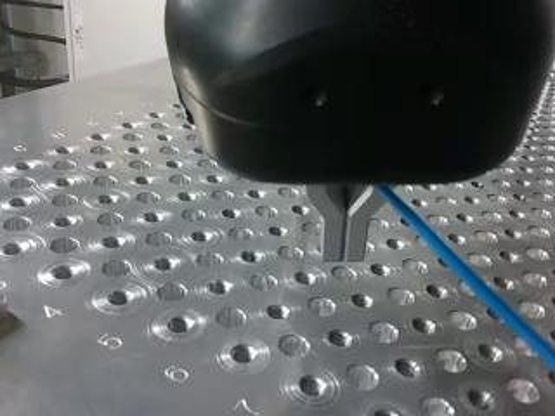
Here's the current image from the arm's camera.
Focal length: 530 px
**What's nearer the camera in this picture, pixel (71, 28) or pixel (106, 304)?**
Pixel (106, 304) is closest.

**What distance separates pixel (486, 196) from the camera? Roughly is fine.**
243 mm from the camera.

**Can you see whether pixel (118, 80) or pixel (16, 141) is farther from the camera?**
Pixel (118, 80) is more distant.

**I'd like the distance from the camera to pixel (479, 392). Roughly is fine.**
About 137 mm from the camera.

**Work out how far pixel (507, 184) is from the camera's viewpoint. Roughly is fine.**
About 261 mm.

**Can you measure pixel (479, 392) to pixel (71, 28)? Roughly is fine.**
Straight line: 1661 mm.

